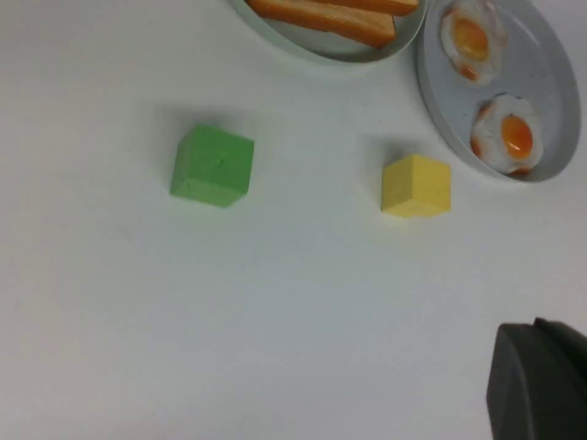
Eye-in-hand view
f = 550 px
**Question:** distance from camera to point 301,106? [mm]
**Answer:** 385 mm.

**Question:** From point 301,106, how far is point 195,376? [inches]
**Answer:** 7.6 in.

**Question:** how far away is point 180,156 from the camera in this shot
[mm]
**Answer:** 319 mm.

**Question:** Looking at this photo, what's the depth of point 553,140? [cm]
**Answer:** 49.8 cm.

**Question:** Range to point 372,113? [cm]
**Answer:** 41.3 cm.

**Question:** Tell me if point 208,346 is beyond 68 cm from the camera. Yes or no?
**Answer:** No.

